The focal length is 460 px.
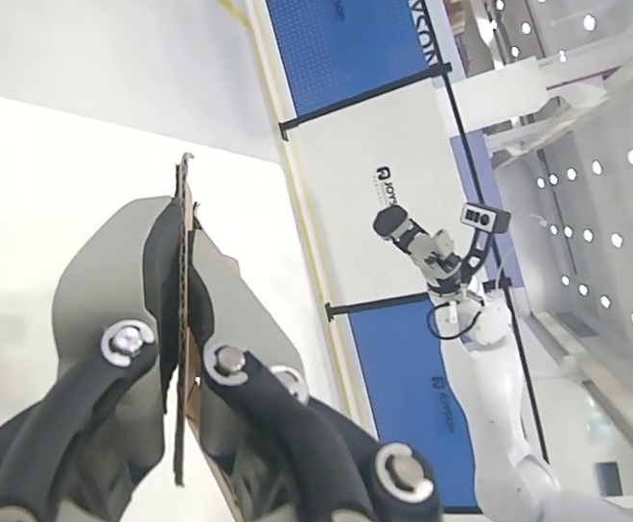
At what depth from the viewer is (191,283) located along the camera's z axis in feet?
0.369

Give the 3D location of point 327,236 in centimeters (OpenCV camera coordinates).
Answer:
(7.8, -18.6, 365.0)

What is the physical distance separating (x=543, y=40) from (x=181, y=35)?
478.8 centimetres

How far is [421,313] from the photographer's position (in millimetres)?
3533

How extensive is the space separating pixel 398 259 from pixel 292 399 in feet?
11.464

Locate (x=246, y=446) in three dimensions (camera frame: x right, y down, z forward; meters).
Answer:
(-0.012, 0.033, 0.084)

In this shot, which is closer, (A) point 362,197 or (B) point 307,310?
(B) point 307,310

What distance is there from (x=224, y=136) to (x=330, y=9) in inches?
63.66

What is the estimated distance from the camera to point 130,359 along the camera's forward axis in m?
0.083

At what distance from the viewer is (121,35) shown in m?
1.609

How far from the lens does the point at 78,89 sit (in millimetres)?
1300

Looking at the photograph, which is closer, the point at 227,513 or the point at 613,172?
the point at 227,513

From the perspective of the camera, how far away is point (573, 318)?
22.629 feet

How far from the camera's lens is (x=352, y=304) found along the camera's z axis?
11.878 ft

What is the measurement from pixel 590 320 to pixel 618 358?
0.531m

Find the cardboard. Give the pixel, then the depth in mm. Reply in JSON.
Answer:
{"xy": [181, 301], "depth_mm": 113}

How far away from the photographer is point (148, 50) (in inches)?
70.72

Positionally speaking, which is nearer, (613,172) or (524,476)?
(524,476)
